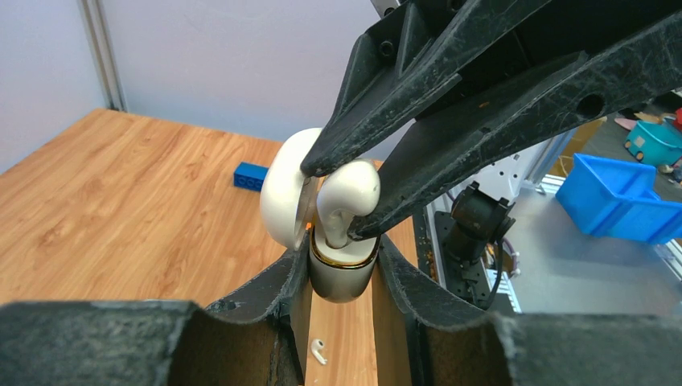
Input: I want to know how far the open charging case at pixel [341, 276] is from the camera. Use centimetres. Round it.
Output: 11
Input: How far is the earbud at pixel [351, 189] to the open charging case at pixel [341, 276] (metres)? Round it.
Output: 0.03
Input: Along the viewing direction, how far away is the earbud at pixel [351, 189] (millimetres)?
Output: 88
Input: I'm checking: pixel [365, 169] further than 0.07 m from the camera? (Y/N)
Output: Y.
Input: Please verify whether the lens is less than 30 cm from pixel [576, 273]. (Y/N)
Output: N.
